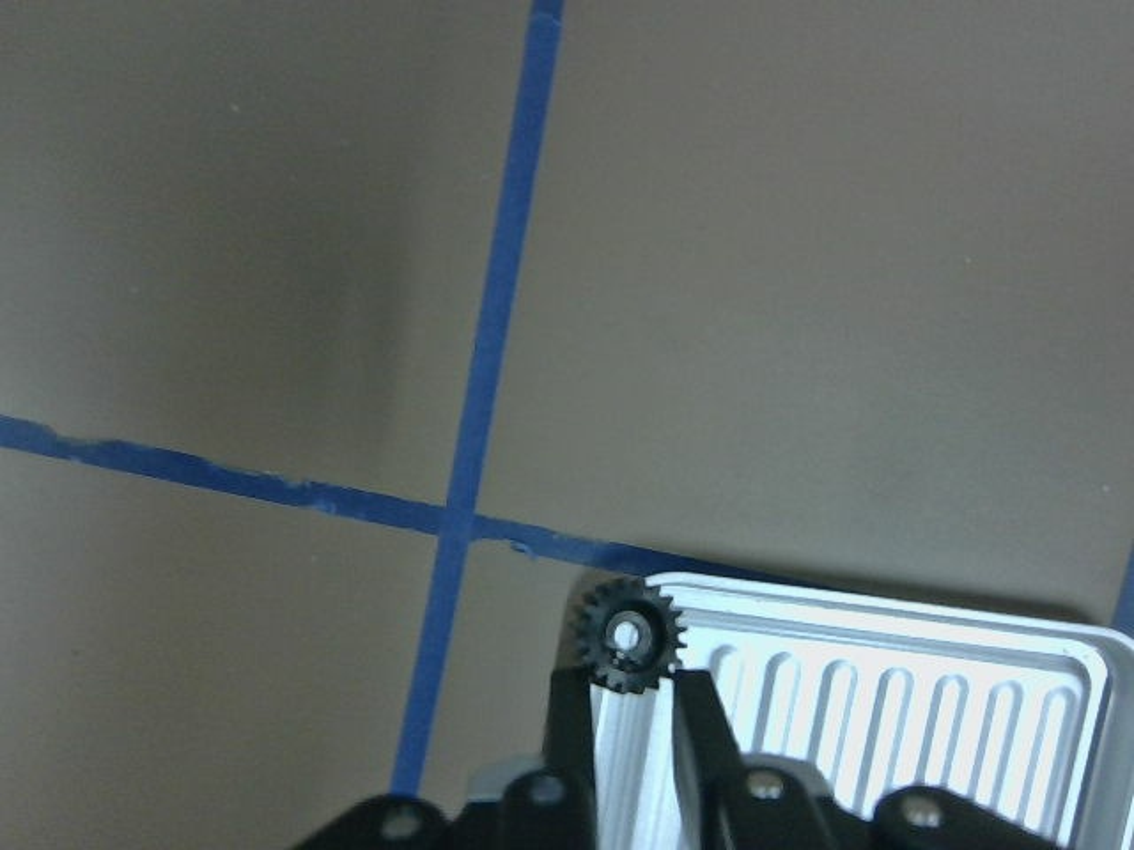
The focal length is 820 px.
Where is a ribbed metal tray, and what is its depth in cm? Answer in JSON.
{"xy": [998, 709], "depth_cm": 29.0}
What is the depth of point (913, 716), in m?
0.289
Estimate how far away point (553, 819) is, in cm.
10.8
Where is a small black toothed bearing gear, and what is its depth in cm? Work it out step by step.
Location: (628, 629)
Edge pixels: (624, 579), (635, 693)
Apparent size = √((635 - 624)² + (693 - 579)²) = 115 px
True size ≈ 2.3 cm
Depth = focal length · true size / apparent size = 820 · 2.3 / 115 = 16.4 cm
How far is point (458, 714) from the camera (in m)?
0.283
